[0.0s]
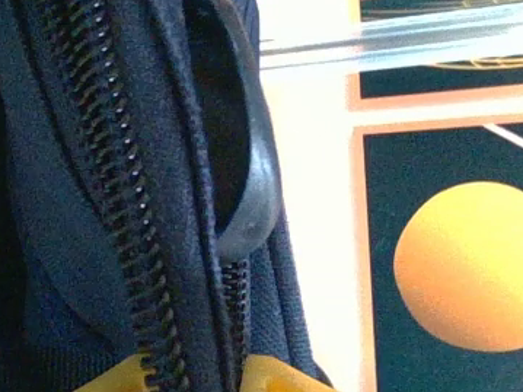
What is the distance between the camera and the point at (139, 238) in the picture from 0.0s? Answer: 7 cm
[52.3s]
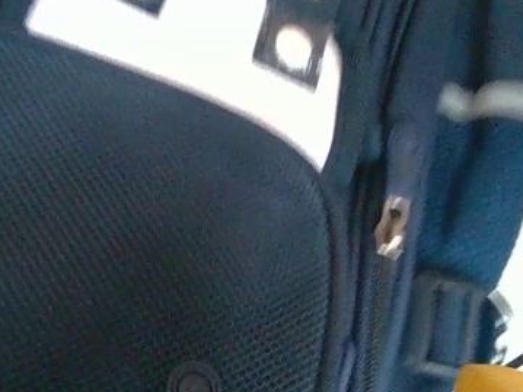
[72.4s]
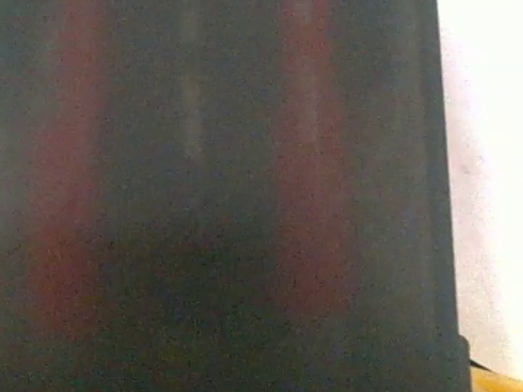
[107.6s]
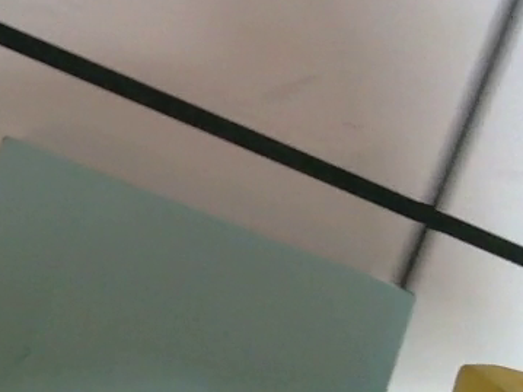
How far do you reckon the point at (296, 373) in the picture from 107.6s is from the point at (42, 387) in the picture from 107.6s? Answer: 4 cm
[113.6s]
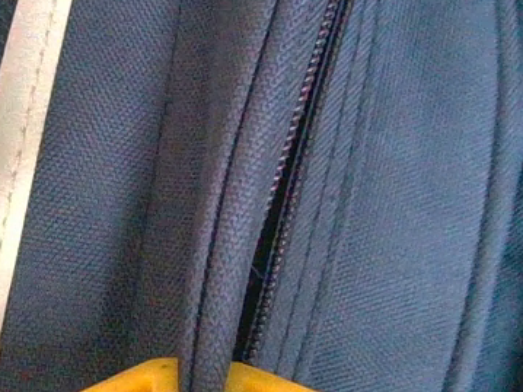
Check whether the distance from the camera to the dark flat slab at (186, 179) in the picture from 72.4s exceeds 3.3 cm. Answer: yes
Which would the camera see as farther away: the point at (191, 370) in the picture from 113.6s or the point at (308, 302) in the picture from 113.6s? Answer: the point at (308, 302) in the picture from 113.6s
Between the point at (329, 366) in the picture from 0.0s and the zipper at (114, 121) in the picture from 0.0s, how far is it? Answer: 62 cm
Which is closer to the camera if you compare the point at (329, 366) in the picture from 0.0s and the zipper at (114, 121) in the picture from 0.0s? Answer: the zipper at (114, 121) in the picture from 0.0s
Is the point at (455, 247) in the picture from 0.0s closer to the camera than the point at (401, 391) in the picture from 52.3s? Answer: no
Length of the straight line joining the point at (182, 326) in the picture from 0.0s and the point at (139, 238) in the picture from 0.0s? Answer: 1 cm
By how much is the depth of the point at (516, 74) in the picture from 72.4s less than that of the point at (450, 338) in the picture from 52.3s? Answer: 9 cm
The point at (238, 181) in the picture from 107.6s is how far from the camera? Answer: 11 cm
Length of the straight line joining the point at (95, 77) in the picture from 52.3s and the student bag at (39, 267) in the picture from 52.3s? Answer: 6 cm
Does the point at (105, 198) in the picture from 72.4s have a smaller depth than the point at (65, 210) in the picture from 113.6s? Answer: yes
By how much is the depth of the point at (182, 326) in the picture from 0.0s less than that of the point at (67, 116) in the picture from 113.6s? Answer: 4 cm
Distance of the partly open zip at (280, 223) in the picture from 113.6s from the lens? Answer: 10 cm
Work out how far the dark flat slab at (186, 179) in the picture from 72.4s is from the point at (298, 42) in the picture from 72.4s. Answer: 2 cm
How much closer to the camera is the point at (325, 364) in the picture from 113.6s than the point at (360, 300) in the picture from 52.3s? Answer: 7 cm
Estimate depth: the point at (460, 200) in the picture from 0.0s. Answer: 66 cm
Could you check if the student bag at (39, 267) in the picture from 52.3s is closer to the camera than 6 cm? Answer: no
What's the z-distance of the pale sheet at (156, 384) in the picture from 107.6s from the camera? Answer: 9 cm
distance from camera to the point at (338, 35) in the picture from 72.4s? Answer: 8 cm
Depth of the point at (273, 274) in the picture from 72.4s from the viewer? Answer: 7 cm
